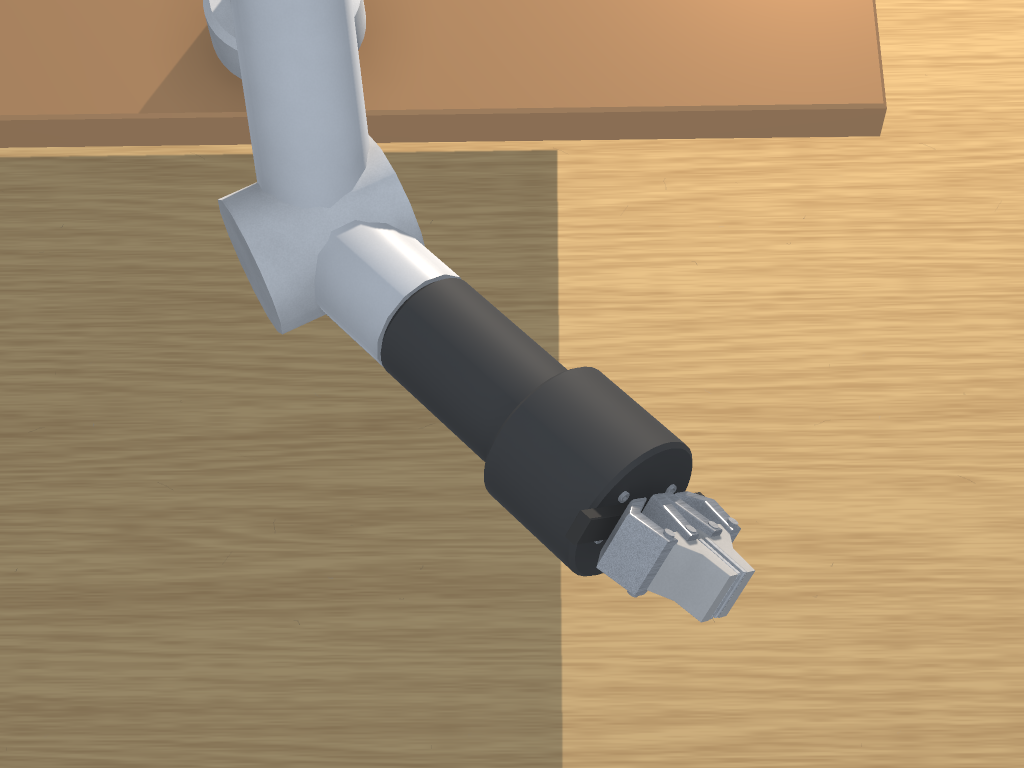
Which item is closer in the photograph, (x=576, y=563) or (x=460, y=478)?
(x=576, y=563)

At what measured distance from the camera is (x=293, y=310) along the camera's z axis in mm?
824

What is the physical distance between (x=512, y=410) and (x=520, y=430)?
0.015m

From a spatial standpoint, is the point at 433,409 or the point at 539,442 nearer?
the point at 539,442

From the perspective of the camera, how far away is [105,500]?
5.533 ft

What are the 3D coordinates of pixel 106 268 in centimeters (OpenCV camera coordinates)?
(-38.3, -10.9, 179.9)

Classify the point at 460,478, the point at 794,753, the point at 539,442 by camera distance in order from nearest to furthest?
the point at 539,442 < the point at 794,753 < the point at 460,478

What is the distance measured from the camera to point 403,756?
1571 millimetres

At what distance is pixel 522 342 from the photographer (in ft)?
2.554

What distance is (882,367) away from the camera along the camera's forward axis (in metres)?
1.726

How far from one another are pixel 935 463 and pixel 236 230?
99.7 centimetres

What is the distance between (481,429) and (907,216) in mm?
1119

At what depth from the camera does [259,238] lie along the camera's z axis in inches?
31.89

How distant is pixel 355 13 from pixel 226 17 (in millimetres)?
69

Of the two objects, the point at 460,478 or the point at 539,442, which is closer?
the point at 539,442

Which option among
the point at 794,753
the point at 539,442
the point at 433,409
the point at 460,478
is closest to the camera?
the point at 539,442

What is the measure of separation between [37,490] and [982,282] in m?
0.882

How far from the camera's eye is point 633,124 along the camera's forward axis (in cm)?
104.2

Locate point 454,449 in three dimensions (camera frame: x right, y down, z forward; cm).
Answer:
(-5.1, 5.9, 170.0)

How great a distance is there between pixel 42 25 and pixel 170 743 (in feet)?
2.352

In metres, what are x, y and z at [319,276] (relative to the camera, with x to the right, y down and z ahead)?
(-0.083, -0.046, 0.816)

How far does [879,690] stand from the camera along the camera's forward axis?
5.202 feet

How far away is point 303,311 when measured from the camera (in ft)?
2.715
